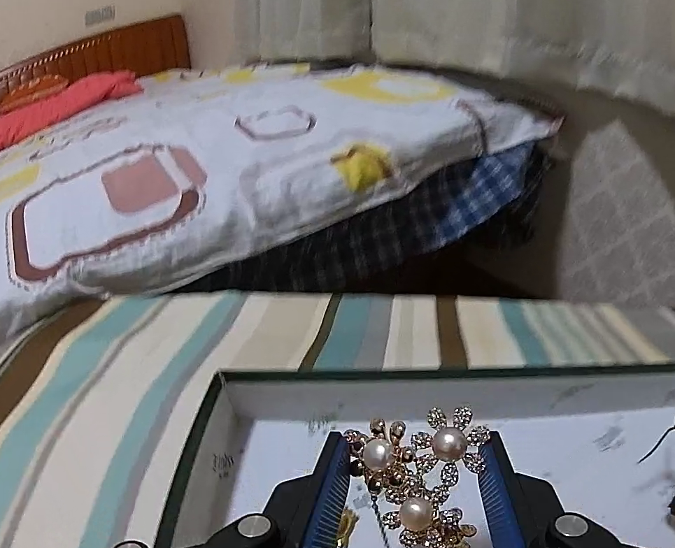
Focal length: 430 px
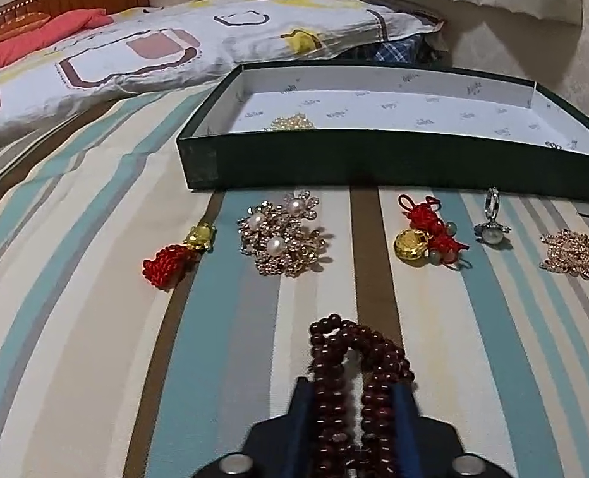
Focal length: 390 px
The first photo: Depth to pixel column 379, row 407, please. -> 20.3cm
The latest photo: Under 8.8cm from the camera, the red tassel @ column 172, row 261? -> no
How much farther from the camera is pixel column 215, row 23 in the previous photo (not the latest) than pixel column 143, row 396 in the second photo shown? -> 175.2cm
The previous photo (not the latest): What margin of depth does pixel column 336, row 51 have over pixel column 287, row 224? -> 54.9cm
